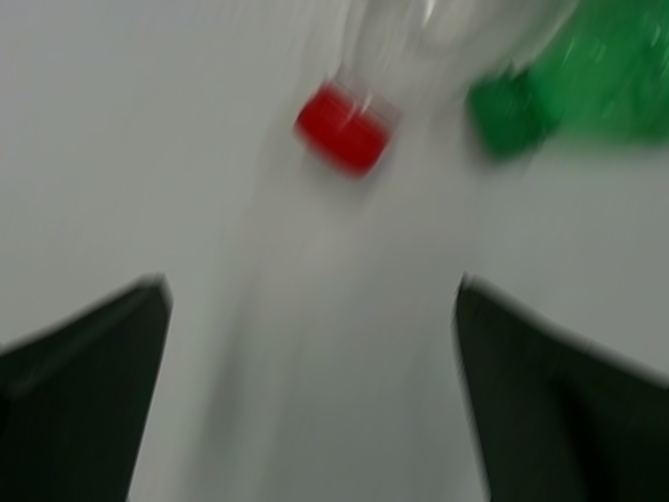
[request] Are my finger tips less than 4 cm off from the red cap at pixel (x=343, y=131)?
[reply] No.
